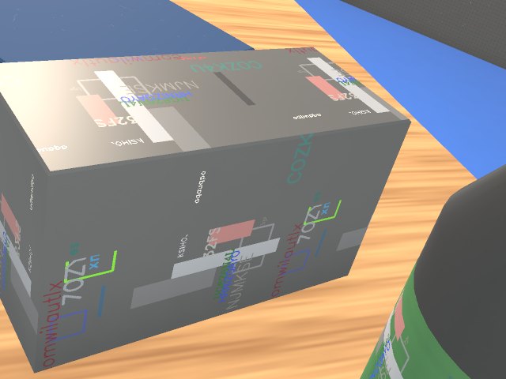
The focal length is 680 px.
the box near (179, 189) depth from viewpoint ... 0.199 m.
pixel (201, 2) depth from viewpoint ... 0.518 m.
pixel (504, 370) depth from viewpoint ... 0.119 m.
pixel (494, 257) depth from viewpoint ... 0.121 m.
